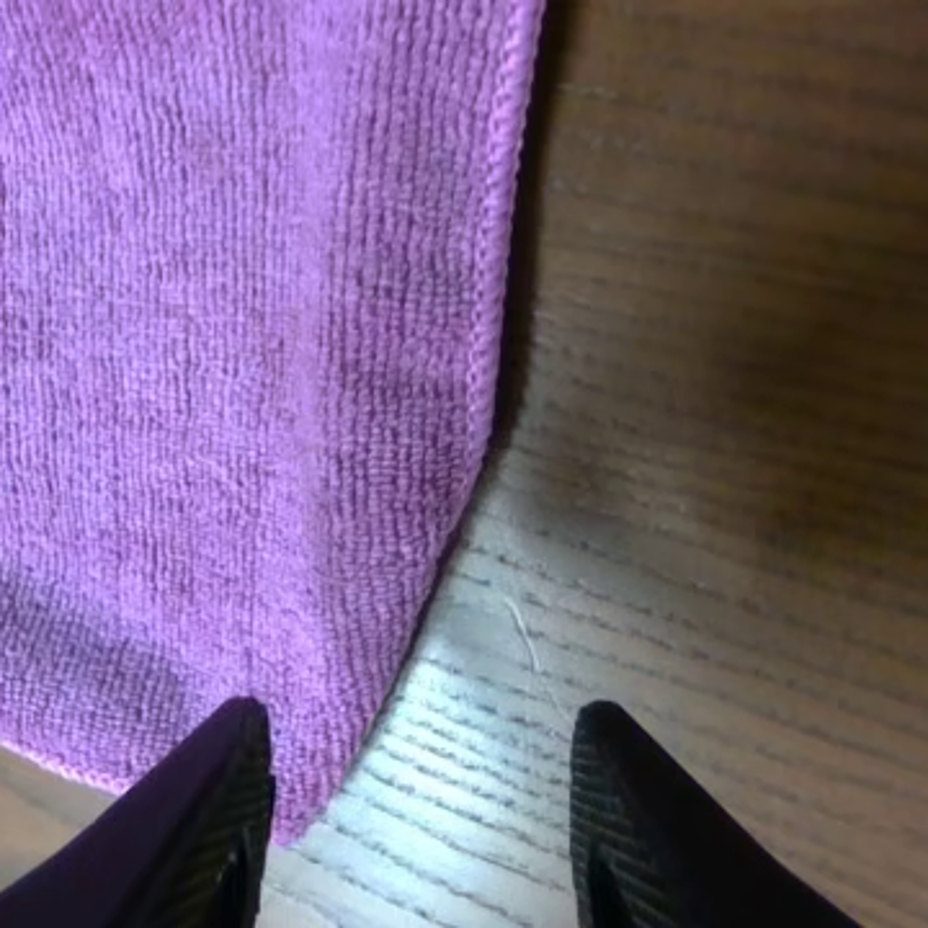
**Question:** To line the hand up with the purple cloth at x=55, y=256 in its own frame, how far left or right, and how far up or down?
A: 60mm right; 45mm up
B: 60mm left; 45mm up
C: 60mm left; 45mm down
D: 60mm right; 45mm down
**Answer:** B

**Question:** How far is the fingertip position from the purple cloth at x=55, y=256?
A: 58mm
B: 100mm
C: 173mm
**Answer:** B

